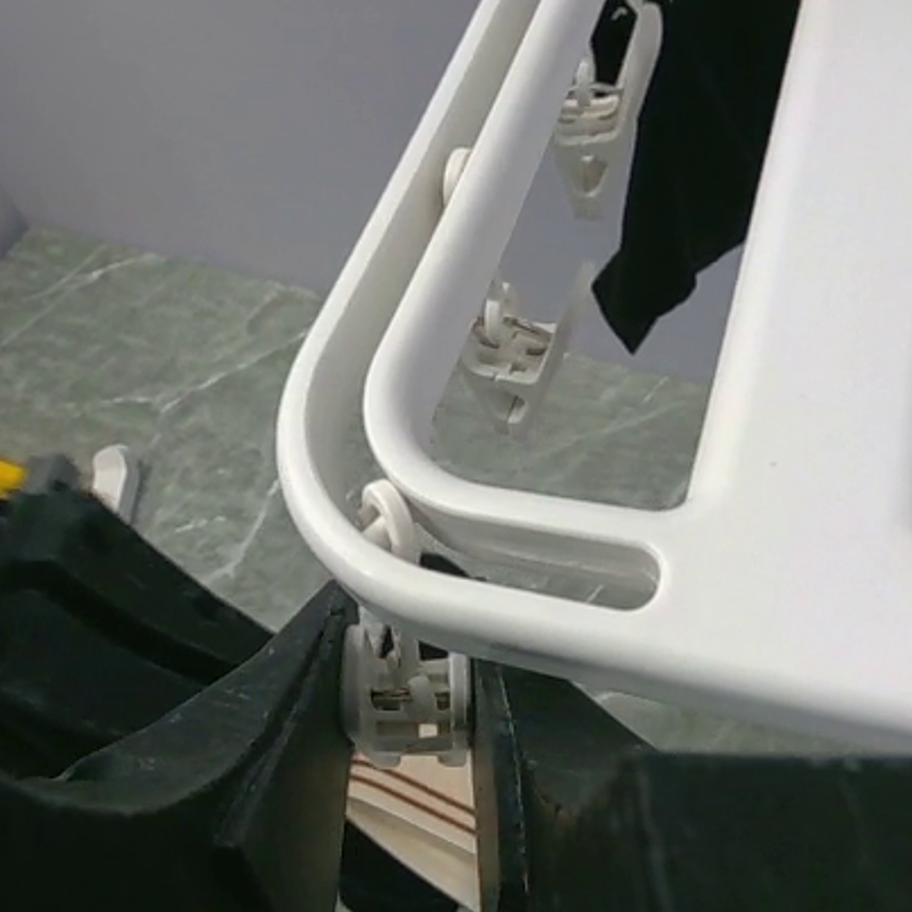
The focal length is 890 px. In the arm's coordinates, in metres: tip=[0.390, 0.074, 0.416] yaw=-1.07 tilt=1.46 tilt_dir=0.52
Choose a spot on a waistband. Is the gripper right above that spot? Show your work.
Waistband: pixel (424, 811)
Spot straight below the gripper: (412, 603)
Gap right in the picture: about -0.015 m
Gap up in the picture: about -0.017 m
Picture right, in the arm's axes = (cos(yaw), sin(yaw)) = (cos(-1.07), sin(-1.07)) = (0.480, -0.877)
Picture up, in the arm's axes = (-sin(yaw), cos(yaw)) = (0.877, 0.480)
Move = gap right * picture right + gap up * picture up = -0.015 * (0.480, -0.877) + (-0.017) * (0.877, 0.480) = (-0.022, 0.005) m
New position = tip + move = (0.390, 0.074) + (-0.022, 0.005) = (0.368, 0.079) m
Distance to move = sqrt((-0.022)^2 + 0.005^2) = 0.023 m
Lined up (within 0.02 m)? 0.023 >= 0.02, so no
